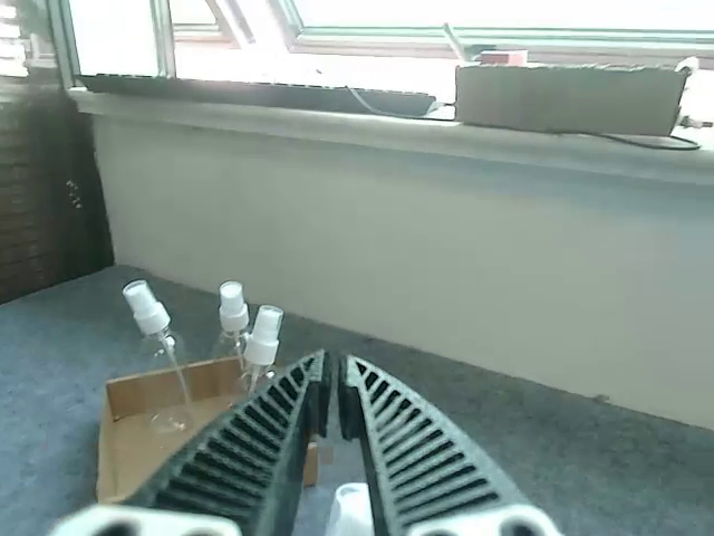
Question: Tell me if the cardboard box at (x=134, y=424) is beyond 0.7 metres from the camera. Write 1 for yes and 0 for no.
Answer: 0

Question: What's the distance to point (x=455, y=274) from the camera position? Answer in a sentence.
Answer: Point (x=455, y=274) lies at roughly 0.531 metres from the camera.

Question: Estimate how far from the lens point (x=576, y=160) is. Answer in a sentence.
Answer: The camera's distance to point (x=576, y=160) comes out to 0.415 metres.

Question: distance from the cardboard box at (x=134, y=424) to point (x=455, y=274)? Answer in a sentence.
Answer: The estimated distance from point (x=455, y=274) to the cardboard box at (x=134, y=424) is 0.340 metres.

